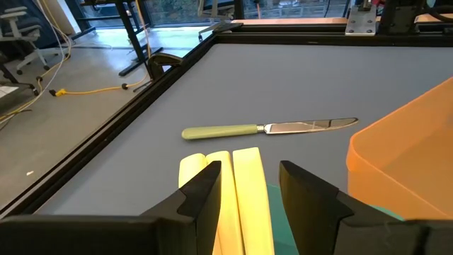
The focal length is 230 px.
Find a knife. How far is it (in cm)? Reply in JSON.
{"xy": [323, 125], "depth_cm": 27.6}
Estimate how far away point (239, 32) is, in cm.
53.7
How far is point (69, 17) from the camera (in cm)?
349.8
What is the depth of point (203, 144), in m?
0.28
